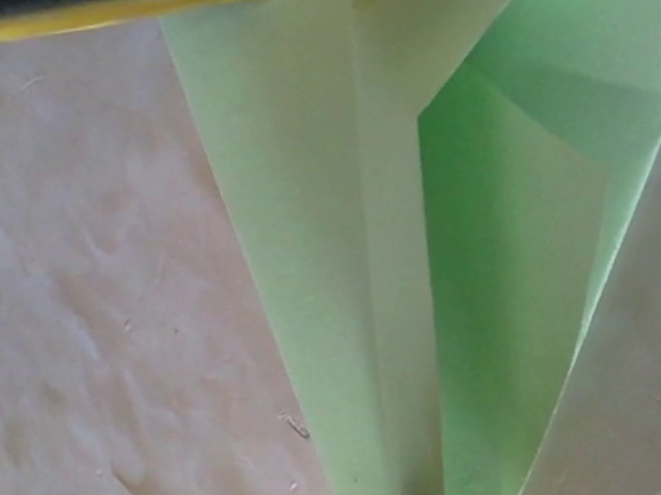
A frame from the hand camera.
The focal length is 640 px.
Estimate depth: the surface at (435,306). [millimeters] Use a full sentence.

From where the picture was taken, the surface at (435,306) is about 94 mm away.

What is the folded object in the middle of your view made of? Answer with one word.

Paper

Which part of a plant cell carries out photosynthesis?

The chloroplast

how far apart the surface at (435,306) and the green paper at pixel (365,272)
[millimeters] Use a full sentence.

The actual distance between the surface at (435,306) and the green paper at pixel (365,272) is close to 13 mm.

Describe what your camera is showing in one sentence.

A folded piece of light green paper lies over a pale pinkish-brown surface, with part of a black and yellow object at the top left corner.

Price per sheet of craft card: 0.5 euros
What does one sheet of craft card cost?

One sheet of craft card costs 0.5 euros.

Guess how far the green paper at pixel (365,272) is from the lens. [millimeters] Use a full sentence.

Seen from the camera, the green paper at pixel (365,272) lies at a depth of 101 mm.

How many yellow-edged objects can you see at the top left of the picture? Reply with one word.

One

